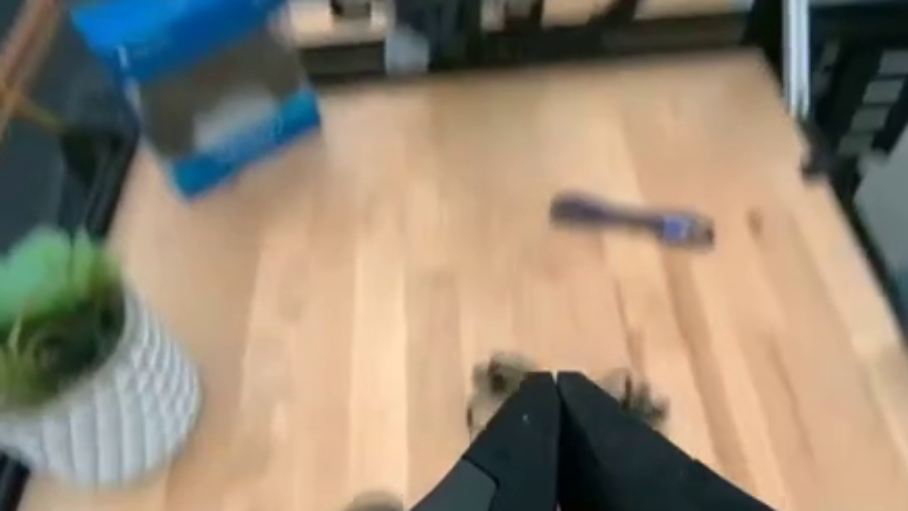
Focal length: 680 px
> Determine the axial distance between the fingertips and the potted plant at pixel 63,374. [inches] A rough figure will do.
About 11 in.
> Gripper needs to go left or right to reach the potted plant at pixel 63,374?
Left, as far as I can tell.
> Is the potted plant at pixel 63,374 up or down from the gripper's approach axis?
The gripper should go down.
